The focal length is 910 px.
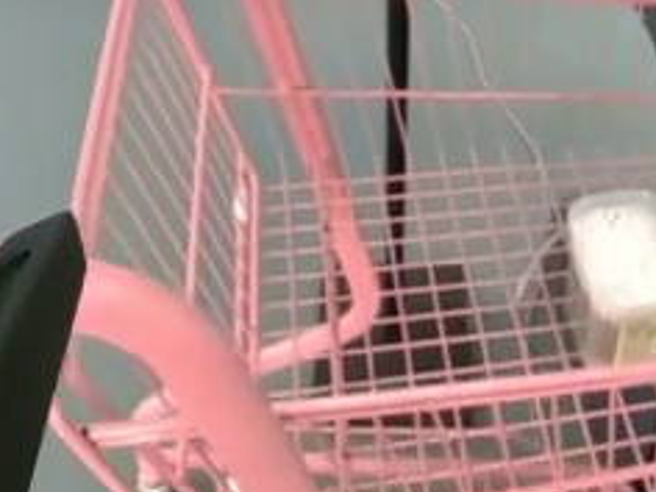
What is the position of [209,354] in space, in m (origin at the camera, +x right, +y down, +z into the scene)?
(-0.040, 0.037, 0.307)

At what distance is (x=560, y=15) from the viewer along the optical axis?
1971mm

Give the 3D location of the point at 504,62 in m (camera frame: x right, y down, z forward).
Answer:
(0.352, -0.367, 1.846)

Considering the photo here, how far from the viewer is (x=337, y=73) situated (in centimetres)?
180.7

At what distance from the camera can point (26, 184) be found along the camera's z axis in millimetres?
1580

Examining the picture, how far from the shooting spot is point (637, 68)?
184.5 cm

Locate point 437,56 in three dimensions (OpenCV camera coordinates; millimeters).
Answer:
(216, -374, 1835)

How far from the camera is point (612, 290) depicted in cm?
49.7

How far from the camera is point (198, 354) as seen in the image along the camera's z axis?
11.97 inches

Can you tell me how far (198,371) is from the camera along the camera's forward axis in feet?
1.01

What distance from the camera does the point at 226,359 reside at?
314 millimetres

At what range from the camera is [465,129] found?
166.2cm
